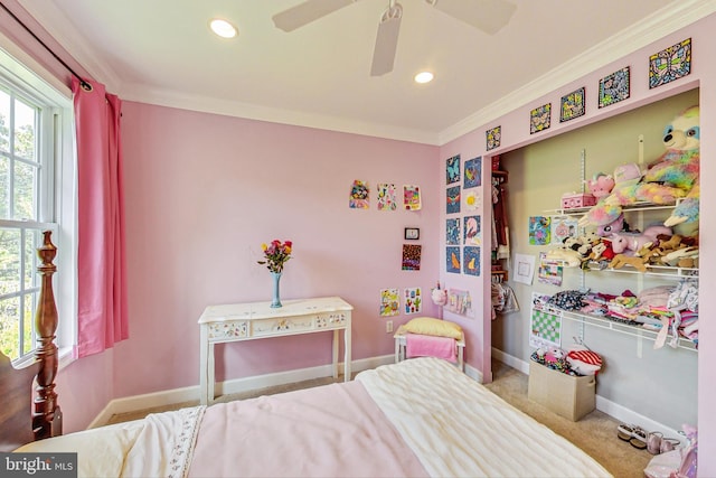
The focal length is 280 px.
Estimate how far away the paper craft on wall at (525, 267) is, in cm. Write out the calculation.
Opposite edges: (525, 254), (522, 284)
True size ≈ 29.0 cm
Size in pixels = √((525 - 522)² + (284 - 254)²) = 30 px
Depth = focal length · true size / size in pixels = 280 · 29.0 / 30 = 270.7 cm
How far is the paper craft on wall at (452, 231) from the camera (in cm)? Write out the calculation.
Opposite edges: (452, 218), (452, 245)
True size ≈ 27.7 cm
Size in pixels = 245 - 218 = 27 px
Depth = focal length · true size / size in pixels = 280 · 27.7 / 27 = 287.3 cm
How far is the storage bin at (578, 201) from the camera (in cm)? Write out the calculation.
Opposite edges: (560, 201), (596, 200)
True size ≈ 25.8 cm
Size in pixels = √((596 - 560)² + (201 - 200)²) = 36 px
Depth = focal length · true size / size in pixels = 280 · 25.8 / 36 = 200.7 cm
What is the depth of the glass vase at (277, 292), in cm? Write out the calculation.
Opposite edges: (276, 272), (276, 308)
True size ≈ 28.4 cm
Size in pixels = 308 - 272 = 36 px
Depth = focal length · true size / size in pixels = 280 · 28.4 / 36 = 220.9 cm
